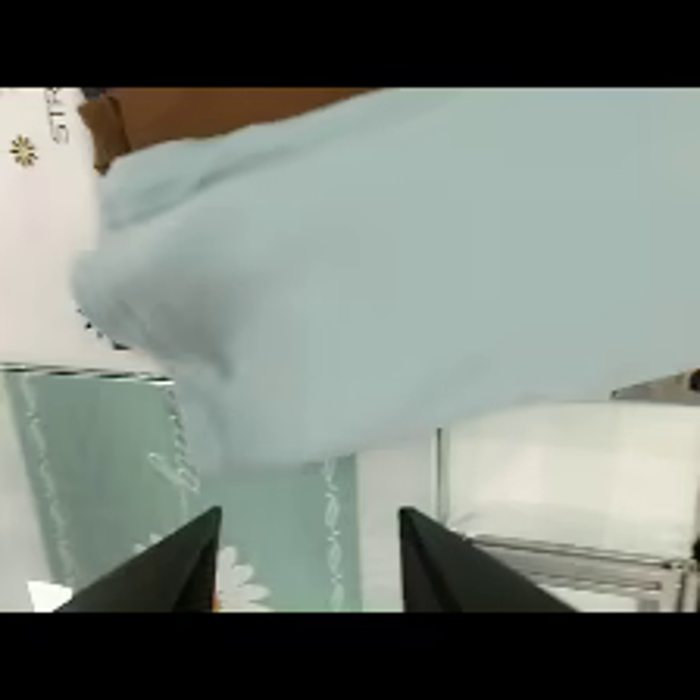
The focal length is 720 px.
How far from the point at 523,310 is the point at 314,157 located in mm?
132

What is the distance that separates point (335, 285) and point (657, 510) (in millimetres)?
247

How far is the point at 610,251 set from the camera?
0.35 m

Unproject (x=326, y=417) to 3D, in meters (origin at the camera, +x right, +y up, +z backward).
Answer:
(0.013, -0.016, -0.405)

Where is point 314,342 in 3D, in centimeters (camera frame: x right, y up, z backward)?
(0.6, 2.6, -38.9)

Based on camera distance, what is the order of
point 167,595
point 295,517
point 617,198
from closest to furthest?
point 167,595, point 617,198, point 295,517

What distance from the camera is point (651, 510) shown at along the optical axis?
443 mm

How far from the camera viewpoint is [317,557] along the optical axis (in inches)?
20.47

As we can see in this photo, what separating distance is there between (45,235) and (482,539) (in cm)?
35.1

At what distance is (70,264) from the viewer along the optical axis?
469mm

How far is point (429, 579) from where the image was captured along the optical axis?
16.7 centimetres

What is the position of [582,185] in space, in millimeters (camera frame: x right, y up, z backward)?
(133, 97, -342)

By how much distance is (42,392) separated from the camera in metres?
0.54

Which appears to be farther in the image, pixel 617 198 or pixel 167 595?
pixel 617 198

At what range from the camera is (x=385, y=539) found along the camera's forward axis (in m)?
0.50

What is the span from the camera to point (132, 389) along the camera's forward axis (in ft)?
1.67

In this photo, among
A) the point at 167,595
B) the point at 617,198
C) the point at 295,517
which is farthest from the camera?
the point at 295,517

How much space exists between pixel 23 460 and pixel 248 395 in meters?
0.25

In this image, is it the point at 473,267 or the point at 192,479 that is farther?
the point at 192,479

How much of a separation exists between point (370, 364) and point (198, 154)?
144 mm

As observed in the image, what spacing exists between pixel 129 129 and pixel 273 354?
5.97 inches

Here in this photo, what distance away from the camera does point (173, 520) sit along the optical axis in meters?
0.54
